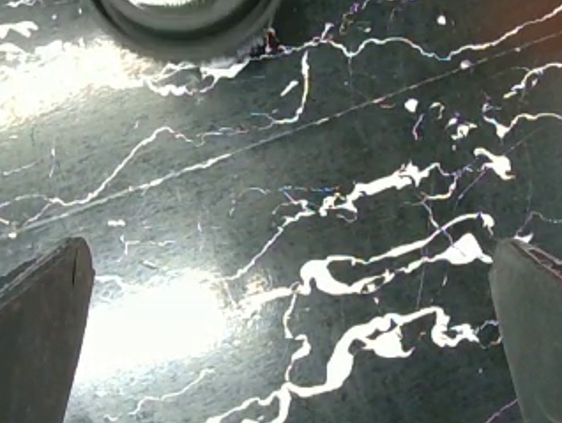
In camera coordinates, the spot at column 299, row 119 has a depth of 36 centimeters.
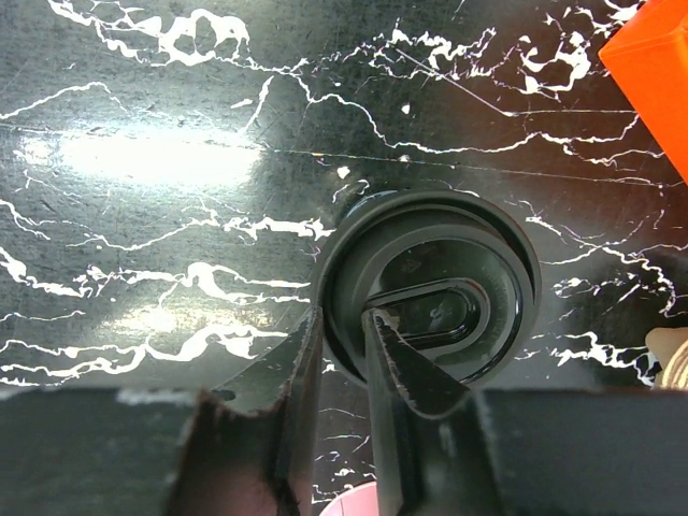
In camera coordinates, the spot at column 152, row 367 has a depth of 26 centimeters.
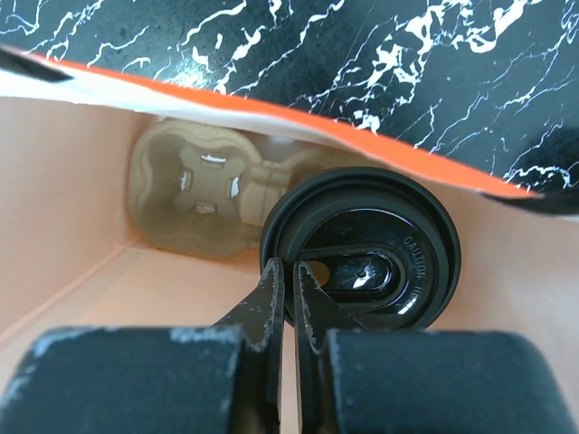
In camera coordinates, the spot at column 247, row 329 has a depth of 8 centimeters.
